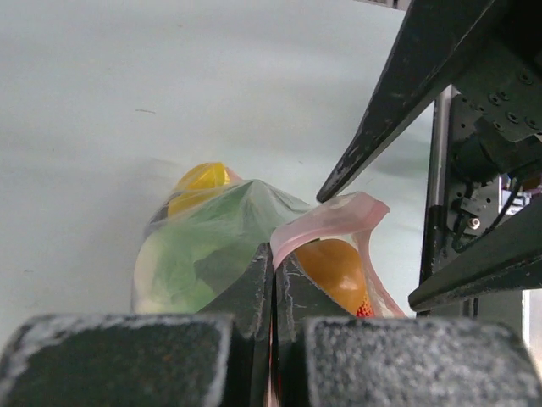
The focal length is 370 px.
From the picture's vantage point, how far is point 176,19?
521 millimetres

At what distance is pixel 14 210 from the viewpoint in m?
0.448

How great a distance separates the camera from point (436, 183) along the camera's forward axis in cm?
48.2

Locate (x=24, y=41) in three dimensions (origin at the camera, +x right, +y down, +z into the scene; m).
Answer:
(-0.336, -0.221, 0.503)

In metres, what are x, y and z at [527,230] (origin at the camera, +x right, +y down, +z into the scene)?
(0.092, 0.010, 0.128)

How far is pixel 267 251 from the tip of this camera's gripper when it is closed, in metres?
0.022

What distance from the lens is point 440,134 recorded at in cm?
49.7

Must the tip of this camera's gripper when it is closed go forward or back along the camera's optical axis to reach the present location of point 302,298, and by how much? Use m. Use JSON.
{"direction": "back", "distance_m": 0.063}

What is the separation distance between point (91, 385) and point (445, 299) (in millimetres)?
142

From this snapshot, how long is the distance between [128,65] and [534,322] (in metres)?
0.627

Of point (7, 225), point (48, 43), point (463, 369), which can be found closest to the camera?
point (463, 369)

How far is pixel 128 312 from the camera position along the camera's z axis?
42.6 centimetres

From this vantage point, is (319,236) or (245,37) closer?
(319,236)

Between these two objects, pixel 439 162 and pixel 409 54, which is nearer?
pixel 409 54

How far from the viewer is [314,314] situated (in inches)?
3.09

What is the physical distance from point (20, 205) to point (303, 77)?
15.73 inches

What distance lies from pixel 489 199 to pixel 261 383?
1.650 feet

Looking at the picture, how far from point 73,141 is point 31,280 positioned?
177 mm

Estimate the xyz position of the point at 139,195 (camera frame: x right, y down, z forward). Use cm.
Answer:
(-16.4, -1.0, 45.9)

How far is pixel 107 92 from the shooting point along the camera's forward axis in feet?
1.607

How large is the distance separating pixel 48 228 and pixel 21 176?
77 mm

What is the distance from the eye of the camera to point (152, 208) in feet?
1.497

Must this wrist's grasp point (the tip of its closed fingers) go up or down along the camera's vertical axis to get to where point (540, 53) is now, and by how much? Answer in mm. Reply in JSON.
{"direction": "up", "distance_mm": 66}

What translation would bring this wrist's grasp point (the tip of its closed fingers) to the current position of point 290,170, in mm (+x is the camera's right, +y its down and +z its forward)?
(23, -63, 327)

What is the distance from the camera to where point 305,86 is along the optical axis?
1.662 feet

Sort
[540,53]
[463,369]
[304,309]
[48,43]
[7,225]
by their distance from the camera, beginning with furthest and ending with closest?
[48,43] > [7,225] > [540,53] > [304,309] > [463,369]
